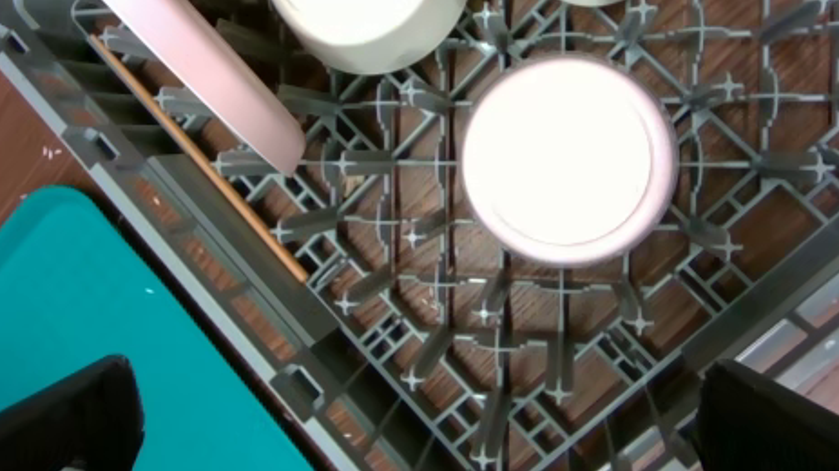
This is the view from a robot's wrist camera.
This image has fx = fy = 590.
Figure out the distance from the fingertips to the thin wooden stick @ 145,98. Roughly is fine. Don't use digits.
Thirty-nine centimetres
